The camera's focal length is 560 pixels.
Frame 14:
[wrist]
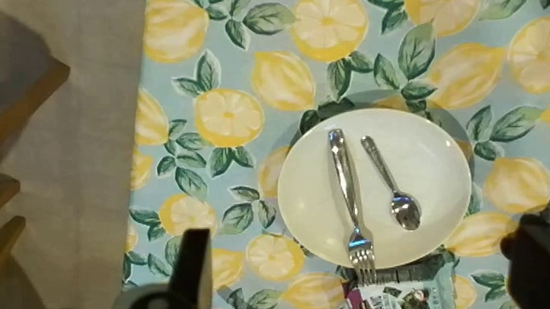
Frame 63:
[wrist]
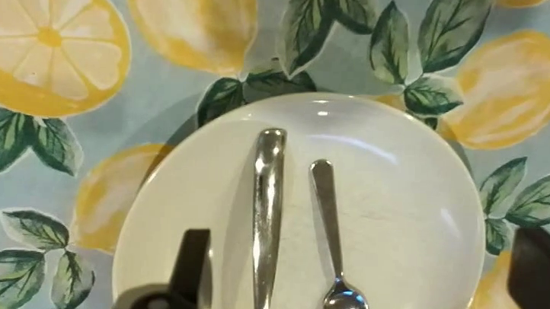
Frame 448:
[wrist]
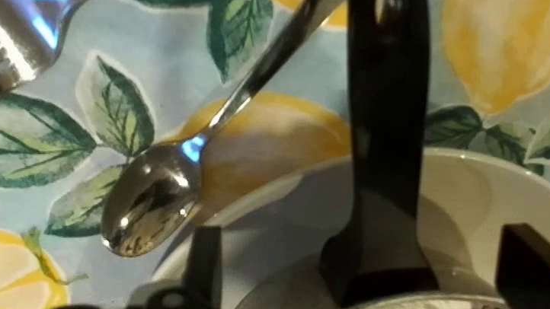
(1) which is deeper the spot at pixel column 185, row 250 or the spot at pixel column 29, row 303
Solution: the spot at pixel column 29, row 303
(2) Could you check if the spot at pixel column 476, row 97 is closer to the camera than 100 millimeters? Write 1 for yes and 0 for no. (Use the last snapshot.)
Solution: 0
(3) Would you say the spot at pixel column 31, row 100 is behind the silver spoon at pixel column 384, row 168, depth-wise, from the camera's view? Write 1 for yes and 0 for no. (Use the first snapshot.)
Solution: 1
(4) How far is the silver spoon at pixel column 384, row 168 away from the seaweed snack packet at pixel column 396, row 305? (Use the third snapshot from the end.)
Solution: 187 millimeters
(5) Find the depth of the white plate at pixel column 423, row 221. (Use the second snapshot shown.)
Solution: 338 millimeters
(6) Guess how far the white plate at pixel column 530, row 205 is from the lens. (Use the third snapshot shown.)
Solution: 210 millimeters
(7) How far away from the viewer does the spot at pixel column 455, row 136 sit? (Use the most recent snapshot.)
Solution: 222 millimeters
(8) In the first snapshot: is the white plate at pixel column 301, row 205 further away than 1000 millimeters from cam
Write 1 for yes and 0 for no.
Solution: 0
